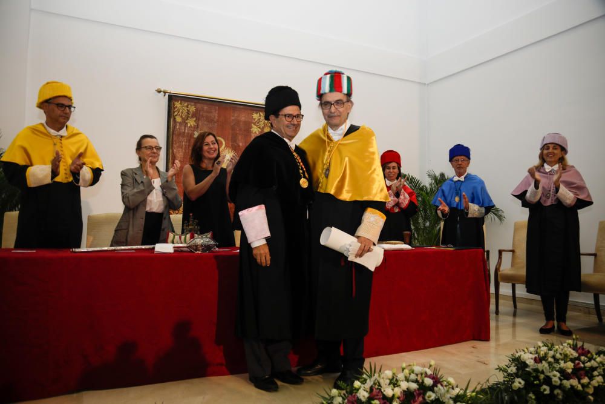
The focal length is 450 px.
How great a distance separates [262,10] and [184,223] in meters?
4.62

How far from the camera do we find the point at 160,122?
20.3 feet

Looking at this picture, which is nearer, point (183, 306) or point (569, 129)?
point (183, 306)

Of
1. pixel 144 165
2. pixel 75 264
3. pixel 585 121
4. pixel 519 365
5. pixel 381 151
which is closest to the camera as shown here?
pixel 519 365

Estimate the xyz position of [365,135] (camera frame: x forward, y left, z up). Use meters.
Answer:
(2.78, -0.39, 0.41)

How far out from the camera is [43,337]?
2.49m

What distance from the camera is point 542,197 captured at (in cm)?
462

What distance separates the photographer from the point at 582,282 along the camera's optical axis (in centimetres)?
470

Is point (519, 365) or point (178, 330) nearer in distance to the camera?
point (519, 365)

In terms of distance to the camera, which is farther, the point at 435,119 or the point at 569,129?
the point at 435,119

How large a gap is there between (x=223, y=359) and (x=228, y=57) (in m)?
4.97

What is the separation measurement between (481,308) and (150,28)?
5.43m

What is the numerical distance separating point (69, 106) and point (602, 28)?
20.7 ft

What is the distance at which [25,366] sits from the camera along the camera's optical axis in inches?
96.7

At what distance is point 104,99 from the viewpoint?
5.90 m

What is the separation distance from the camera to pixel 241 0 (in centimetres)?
688

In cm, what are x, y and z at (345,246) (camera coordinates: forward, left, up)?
(254, -25, -25)

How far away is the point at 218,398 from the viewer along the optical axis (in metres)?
2.56

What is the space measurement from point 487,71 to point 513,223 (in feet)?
8.26

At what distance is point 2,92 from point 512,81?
7.00 metres

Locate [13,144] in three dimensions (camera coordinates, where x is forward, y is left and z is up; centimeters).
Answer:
(345, 223, 44)

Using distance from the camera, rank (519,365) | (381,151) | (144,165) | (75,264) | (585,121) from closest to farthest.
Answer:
(519,365) < (75,264) < (144,165) < (585,121) < (381,151)

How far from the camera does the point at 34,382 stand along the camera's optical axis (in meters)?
2.47
